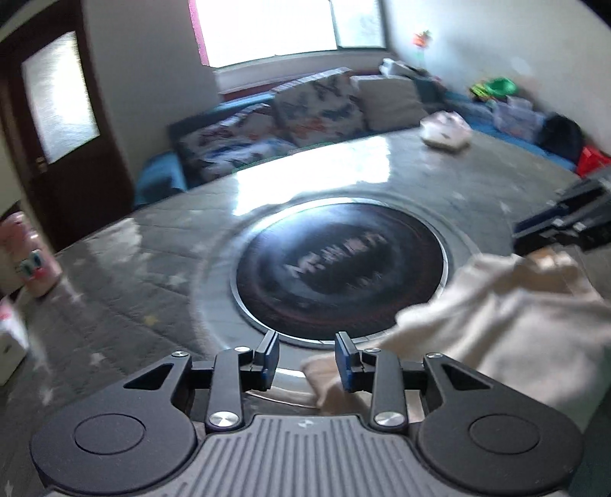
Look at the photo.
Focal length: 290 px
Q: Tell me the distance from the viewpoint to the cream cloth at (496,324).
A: That's 16.4 cm.
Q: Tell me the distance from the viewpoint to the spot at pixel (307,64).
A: That's 221.1 cm.
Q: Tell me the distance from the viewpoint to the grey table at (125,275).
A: That's 33.0 cm.
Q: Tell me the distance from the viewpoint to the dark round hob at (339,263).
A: That's 28.6 cm.
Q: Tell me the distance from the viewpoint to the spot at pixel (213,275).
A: That's 30.0 cm.
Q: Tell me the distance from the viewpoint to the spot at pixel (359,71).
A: That's 230.0 cm.
